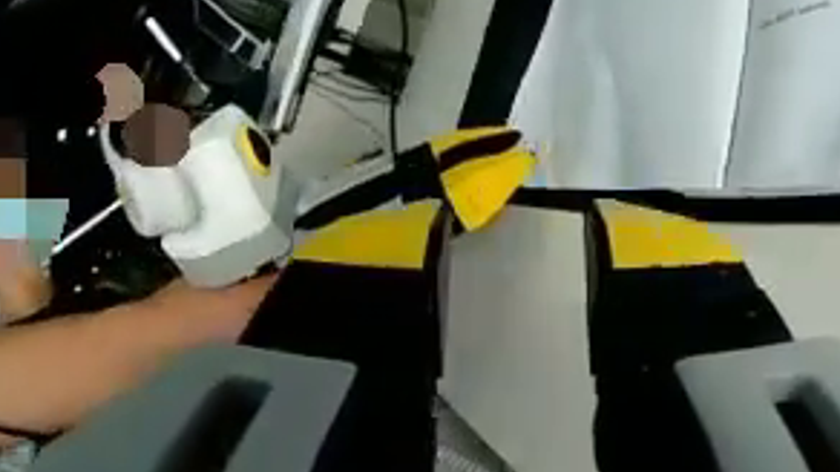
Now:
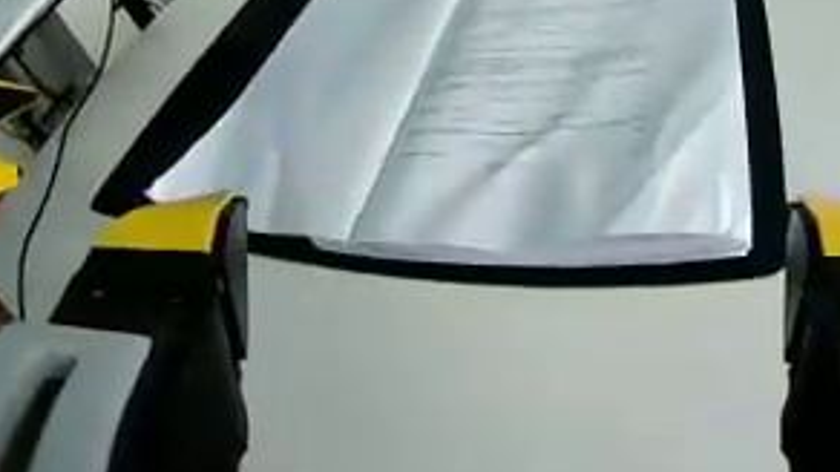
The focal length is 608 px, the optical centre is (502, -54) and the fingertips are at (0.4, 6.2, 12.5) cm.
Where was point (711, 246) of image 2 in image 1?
out of view
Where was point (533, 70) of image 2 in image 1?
out of view
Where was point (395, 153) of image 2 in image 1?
[757, 24]
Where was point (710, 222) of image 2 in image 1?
out of view
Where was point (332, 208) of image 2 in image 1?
[693, 139]
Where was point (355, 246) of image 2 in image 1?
[736, 191]
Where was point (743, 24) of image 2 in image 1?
out of view
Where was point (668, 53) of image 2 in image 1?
out of view
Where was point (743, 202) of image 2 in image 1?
out of view
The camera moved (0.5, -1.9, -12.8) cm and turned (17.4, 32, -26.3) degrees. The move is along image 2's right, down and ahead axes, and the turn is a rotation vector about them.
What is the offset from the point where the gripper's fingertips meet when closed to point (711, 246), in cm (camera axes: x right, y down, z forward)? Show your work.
In image 1: out of view, so can't triangulate
Depth: about 20.2 cm
Right of the camera: about 8.0 cm
Down from the camera: about 11.5 cm
From the fingertips = (right, down, depth) - fingertips = (8.0, 11.5, 20.2) - (0.4, 6.2, 12.5) = (7.6, 5.3, 7.7) cm
If I closed now, would that point be between the fingertips? no
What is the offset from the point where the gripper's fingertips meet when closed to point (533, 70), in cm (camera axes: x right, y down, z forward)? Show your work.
In image 1: out of view, so can't triangulate
Depth: about 33.1 cm
Right of the camera = (x - centre x) * depth / focal length = (533 - 502) * 33.1 / 608 = 1.7 cm
Down from the camera = (y - centre y) * depth / focal length = (70 - (-54)) * 33.1 / 608 = 6.8 cm
From the fingertips = (right, down, depth) - fingertips = (1.7, 6.8, 33.1) - (0.4, 6.2, 12.5) = (1.3, 0.6, 20.6) cm
If I closed now, would that point be between the fingertips? no
